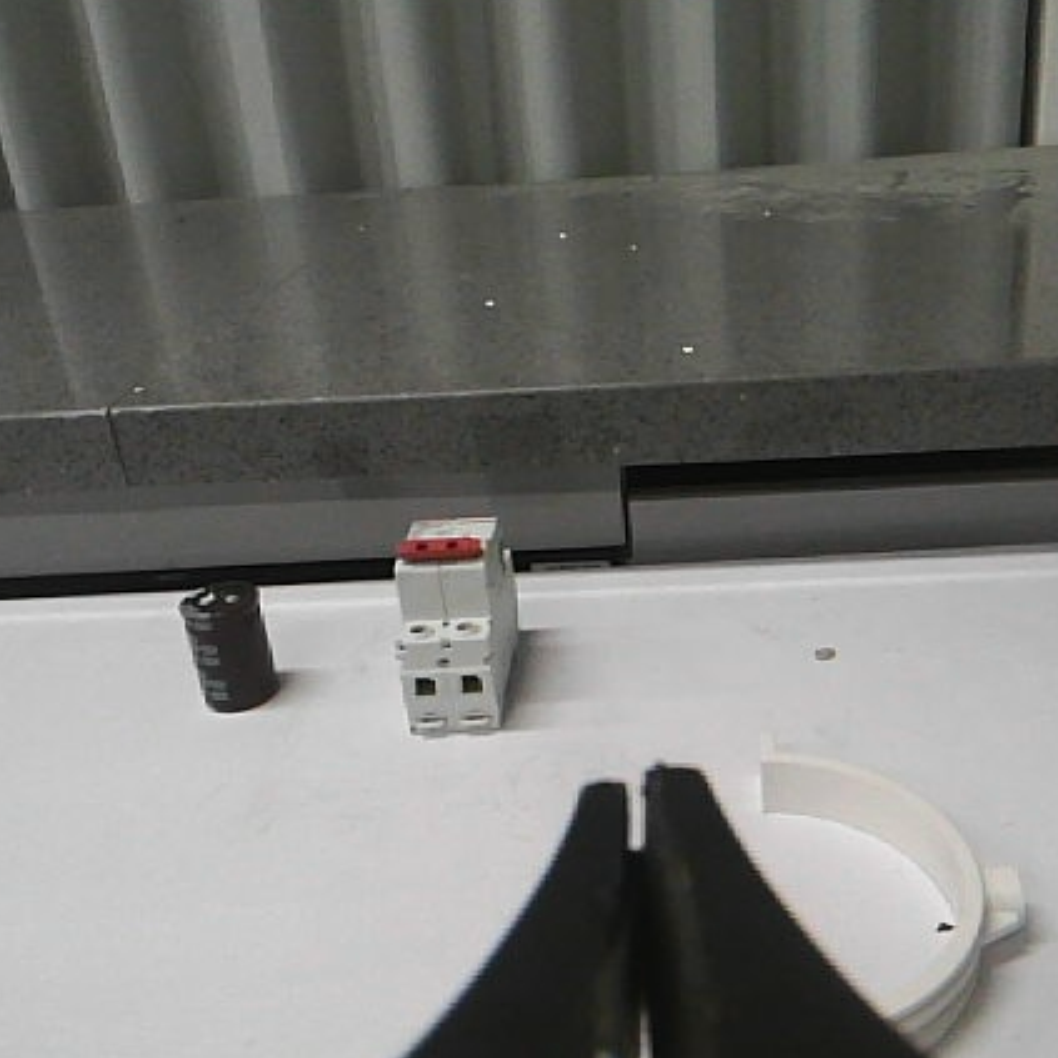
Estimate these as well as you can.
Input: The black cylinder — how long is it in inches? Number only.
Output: 2.1
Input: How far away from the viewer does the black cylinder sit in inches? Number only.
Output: 19.5
